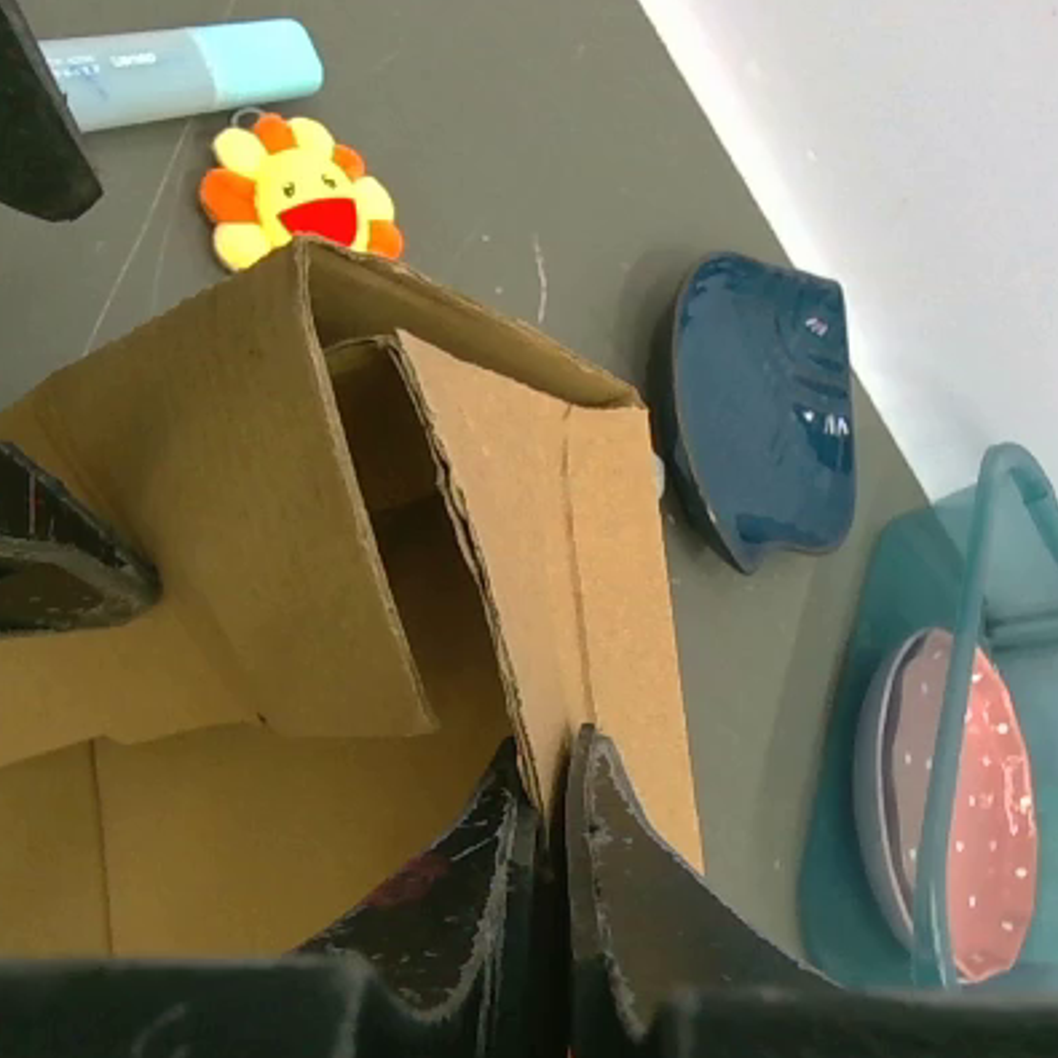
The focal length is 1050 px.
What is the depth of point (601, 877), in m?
0.093
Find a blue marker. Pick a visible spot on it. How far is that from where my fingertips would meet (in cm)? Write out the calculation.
Where the fingertips would meet: pixel (554, 757), depth ≈ 14.9 cm
Blue marker: pixel (119, 81), depth ≈ 28.9 cm
Ahead = object depth - fingertip depth = 28.9 - 14.9 = 14.0 cm
Right of the fingertips ≈ -12.5 cm
Down from the fingertips ≈ -16.9 cm
Straight-line distance = √(ahead² + right² + down²) = √(14.0² + (-12.5)² + (-16.9)²) = 25.3 cm
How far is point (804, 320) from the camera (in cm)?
56.2
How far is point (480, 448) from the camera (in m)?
0.132
